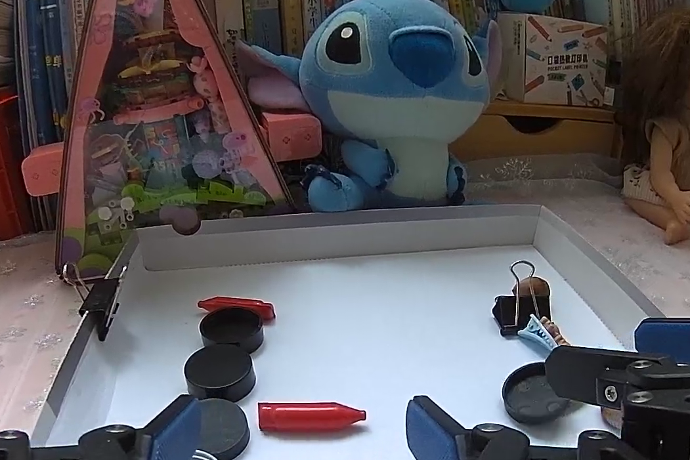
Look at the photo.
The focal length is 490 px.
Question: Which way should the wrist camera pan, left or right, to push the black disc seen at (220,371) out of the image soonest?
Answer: right

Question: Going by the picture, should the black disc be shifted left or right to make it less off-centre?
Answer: right

